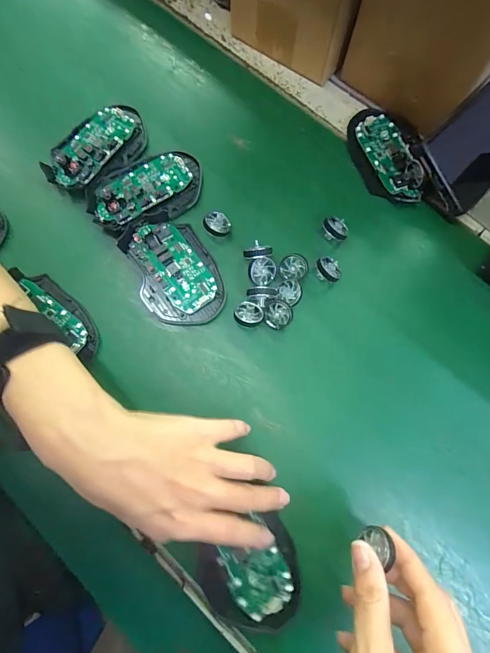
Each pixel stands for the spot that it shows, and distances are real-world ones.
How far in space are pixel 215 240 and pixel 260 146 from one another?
0.125 meters

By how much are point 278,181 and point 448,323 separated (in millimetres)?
218

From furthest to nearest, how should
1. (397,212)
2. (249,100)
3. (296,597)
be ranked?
(249,100) > (397,212) > (296,597)

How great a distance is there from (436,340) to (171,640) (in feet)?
1.058

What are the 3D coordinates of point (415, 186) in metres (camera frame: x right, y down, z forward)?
(0.168, -0.138, 0.330)

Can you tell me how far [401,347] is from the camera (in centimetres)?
31.3

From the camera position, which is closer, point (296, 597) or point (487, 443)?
point (296, 597)

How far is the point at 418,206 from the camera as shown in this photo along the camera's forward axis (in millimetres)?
337

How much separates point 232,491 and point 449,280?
0.274 meters

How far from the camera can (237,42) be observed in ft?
1.323

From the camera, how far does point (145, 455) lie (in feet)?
0.683

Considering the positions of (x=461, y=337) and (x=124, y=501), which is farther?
(x=461, y=337)

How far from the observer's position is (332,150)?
363 millimetres

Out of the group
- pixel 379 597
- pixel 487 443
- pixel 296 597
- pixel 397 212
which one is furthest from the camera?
pixel 397 212

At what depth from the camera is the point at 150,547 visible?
0.870 feet

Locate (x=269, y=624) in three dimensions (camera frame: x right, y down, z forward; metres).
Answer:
(0.018, 0.218, 0.246)

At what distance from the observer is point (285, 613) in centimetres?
24.4

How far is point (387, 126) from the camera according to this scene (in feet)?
1.165

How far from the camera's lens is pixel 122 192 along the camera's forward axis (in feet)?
1.114

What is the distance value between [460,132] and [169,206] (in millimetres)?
386

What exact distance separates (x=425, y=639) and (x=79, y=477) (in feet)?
0.678

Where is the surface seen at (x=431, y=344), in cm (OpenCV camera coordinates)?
(17.3, 1.6, 31.0)

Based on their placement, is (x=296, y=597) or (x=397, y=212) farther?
(x=397, y=212)
